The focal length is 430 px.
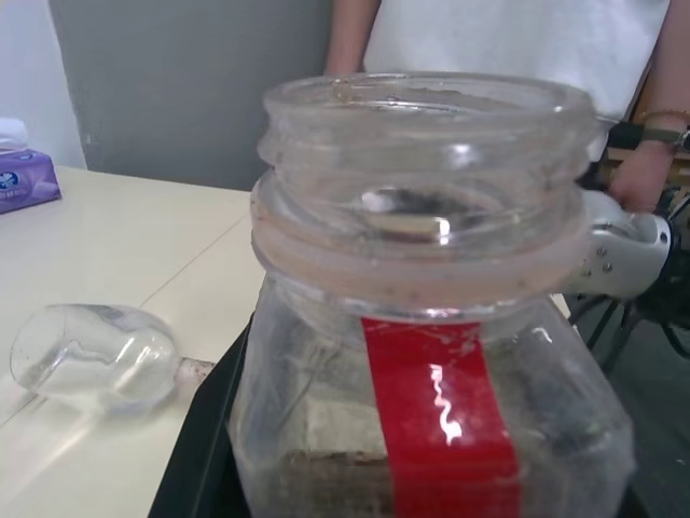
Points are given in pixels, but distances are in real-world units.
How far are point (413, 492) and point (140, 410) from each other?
0.24 m

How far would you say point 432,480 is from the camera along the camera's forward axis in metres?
0.06

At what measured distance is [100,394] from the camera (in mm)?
238

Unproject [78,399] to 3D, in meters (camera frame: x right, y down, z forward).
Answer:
(-0.152, 0.080, 0.238)

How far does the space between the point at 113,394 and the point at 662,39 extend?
68.9 cm

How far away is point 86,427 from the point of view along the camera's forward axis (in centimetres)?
24.6

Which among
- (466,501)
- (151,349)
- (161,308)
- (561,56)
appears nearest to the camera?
(466,501)

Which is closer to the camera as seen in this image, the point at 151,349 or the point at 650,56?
the point at 151,349

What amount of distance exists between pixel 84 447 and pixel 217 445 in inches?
9.10

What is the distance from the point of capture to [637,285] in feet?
0.84

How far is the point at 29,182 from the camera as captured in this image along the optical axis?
0.52m

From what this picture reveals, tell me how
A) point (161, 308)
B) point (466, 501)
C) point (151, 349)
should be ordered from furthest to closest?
point (161, 308) > point (151, 349) > point (466, 501)

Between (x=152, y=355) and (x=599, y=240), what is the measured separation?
27.0cm

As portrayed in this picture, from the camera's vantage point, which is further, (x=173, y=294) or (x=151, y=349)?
(x=173, y=294)

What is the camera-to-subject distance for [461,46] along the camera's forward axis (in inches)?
20.96

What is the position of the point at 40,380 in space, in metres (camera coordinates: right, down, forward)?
(-0.170, 0.067, 0.233)

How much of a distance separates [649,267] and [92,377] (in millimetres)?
331

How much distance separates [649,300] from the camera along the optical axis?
0.864 ft

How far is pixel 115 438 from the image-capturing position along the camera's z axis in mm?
241

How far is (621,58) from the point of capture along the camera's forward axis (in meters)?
0.52

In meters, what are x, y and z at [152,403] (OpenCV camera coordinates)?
(-0.114, 0.085, 0.250)

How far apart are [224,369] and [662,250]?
271 mm

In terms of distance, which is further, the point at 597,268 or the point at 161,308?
the point at 161,308
